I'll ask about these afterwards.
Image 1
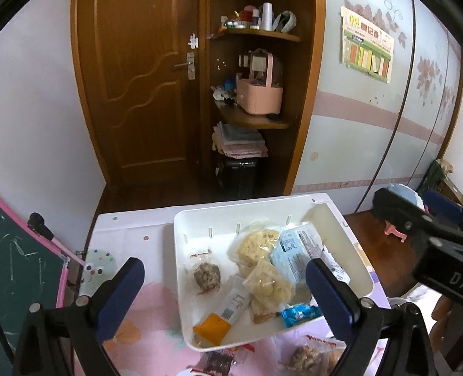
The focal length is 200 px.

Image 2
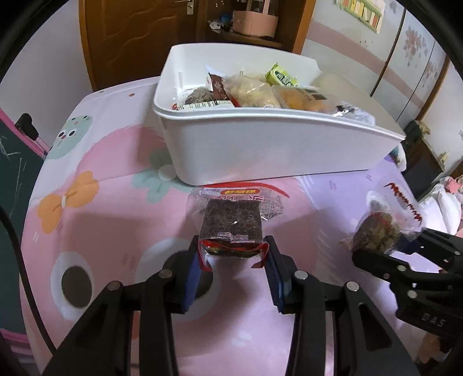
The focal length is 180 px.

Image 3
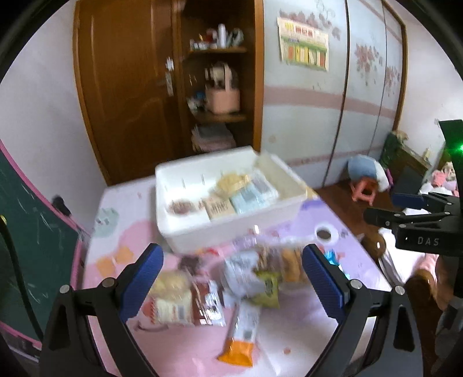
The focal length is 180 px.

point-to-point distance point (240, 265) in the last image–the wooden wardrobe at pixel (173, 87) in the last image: 143.2 cm.
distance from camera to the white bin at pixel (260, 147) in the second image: 12.8 cm.
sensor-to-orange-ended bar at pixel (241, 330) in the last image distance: 22.1 cm.
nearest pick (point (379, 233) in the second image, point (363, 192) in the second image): Point (379, 233) in the second image.
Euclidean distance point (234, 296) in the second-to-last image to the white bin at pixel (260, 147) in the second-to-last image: 11.5 cm.
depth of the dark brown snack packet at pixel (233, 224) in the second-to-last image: 11.6 cm.
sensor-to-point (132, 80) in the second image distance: 100.9 cm.
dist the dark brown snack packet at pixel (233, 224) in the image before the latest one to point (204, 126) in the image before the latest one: 6.4 cm.
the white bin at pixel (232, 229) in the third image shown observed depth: 34.1 cm.
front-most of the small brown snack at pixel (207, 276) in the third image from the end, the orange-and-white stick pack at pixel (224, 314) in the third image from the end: The orange-and-white stick pack.
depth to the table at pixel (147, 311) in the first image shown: 27.8 cm.
